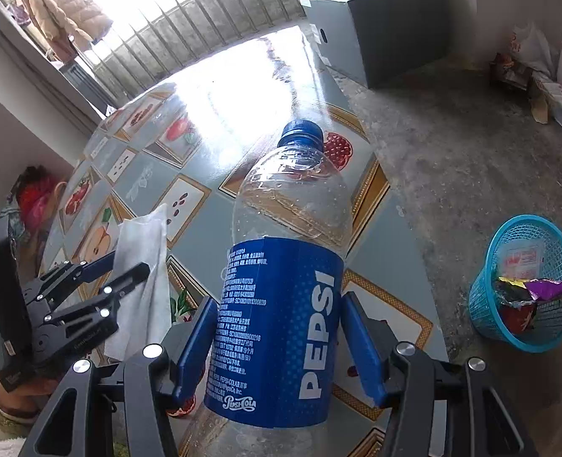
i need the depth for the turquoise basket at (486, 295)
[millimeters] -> 322
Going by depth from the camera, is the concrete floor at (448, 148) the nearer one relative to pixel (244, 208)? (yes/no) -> No
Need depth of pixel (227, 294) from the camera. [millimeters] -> 104
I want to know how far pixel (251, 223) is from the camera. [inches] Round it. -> 4
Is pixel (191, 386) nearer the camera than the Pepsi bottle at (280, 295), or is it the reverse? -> pixel (191, 386)
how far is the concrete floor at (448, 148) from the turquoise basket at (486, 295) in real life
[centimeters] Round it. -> 54
